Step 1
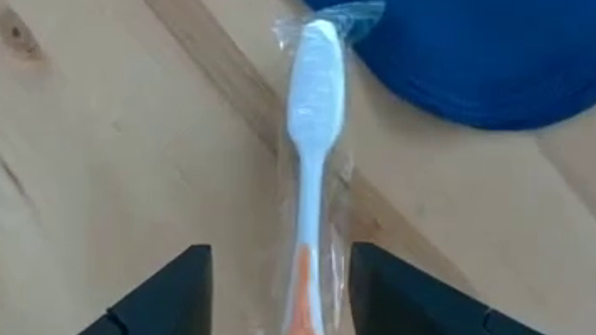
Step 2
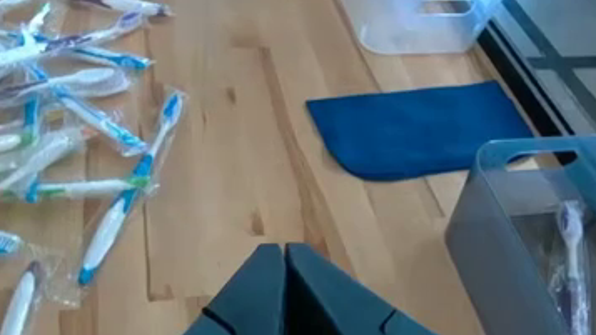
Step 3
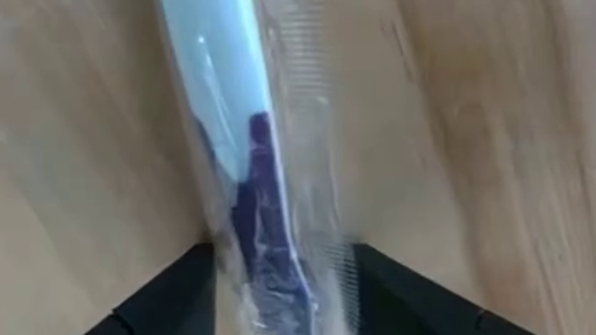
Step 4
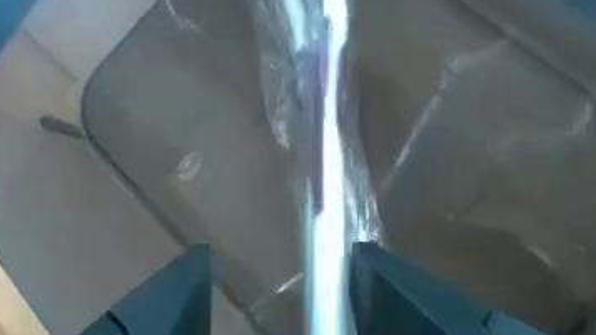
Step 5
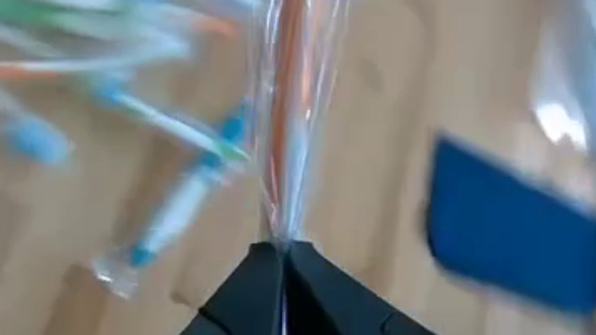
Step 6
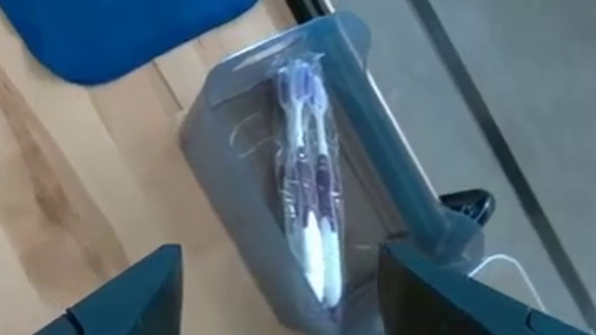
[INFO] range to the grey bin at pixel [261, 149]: 405 millimeters.
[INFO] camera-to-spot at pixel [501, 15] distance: 1934 millimeters.
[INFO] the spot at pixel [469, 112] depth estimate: 1752 millimeters.
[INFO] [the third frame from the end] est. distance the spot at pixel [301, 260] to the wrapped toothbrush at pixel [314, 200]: 29 millimeters.
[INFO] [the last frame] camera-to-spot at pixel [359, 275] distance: 423 millimeters.
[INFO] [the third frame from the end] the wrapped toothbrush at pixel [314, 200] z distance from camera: 151 millimeters.
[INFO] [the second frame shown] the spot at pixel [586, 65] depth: 2118 millimeters.
